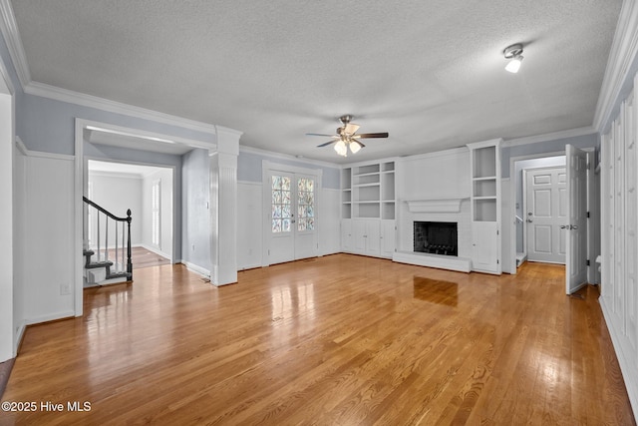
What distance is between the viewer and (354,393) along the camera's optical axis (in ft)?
5.88

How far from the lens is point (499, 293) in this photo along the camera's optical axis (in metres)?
3.88

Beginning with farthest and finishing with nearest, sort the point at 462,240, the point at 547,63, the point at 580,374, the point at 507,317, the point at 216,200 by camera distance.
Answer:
the point at 462,240, the point at 216,200, the point at 507,317, the point at 547,63, the point at 580,374

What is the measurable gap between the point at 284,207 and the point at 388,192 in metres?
2.67

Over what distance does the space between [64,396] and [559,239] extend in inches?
317

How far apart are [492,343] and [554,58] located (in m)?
2.52

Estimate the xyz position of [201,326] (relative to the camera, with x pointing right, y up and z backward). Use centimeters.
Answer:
(-120, -117, -284)

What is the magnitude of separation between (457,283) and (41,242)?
539cm

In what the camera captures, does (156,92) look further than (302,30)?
Yes

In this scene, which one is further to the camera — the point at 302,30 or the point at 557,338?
the point at 557,338

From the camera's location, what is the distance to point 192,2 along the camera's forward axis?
5.75 ft

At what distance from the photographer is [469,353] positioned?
2.28 metres

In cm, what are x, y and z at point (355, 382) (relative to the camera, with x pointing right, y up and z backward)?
(25, -117, -190)

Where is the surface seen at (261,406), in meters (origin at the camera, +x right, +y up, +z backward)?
(-0.35, -1.17, -1.68)

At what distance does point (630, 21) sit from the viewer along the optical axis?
1.76 m

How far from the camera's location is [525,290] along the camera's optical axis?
4.02 m

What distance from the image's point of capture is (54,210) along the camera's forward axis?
2949 mm

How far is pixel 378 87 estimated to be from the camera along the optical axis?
2.92 m

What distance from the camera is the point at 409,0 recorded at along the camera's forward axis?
170cm

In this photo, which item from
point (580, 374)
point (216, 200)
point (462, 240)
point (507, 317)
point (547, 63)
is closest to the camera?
point (580, 374)

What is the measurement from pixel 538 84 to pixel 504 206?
284 centimetres

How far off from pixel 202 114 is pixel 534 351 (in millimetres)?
4455
